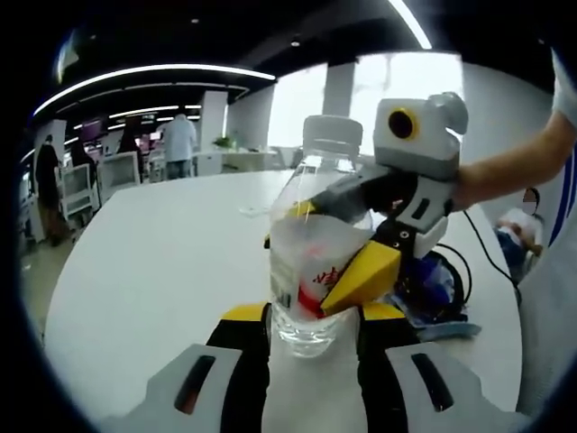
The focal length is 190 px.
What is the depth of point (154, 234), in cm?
27.4
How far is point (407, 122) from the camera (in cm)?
11.6
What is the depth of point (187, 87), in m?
3.444
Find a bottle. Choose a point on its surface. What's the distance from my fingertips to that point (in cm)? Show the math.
Where the fingertips would meet: pixel (303, 296), depth ~ 12.4 cm
Bottle: pixel (313, 245), depth ~ 8.9 cm
Ahead = object depth - fingertip depth = 8.9 - 12.4 = -3.5 cm
Right of the fingertips ~ 0.5 cm
Down from the fingertips ~ -4.0 cm
Total distance = sqrt(ahead**2 + right**2 + down**2) = sqrt((-3.5)**2 + 0.5**2 + (-4.0)**2) = 5.3 cm
